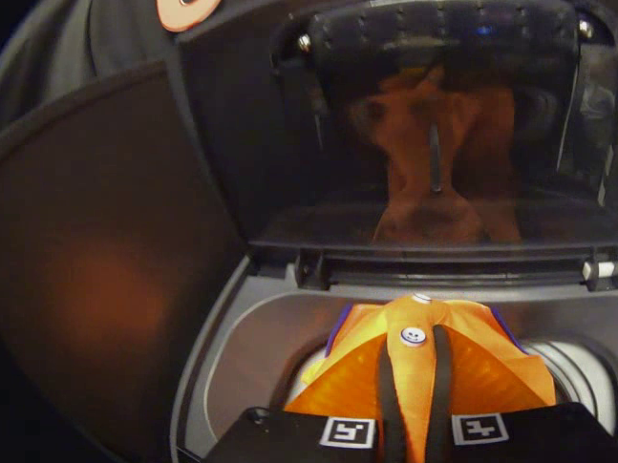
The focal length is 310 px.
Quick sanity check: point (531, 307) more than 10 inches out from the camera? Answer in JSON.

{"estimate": false}

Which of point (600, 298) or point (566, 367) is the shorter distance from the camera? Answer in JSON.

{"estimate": "point (600, 298)"}

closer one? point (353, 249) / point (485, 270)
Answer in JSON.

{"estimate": "point (485, 270)"}

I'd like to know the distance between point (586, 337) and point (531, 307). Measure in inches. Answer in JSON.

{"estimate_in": 3.1}

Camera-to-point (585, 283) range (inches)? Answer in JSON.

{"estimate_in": 5.9}

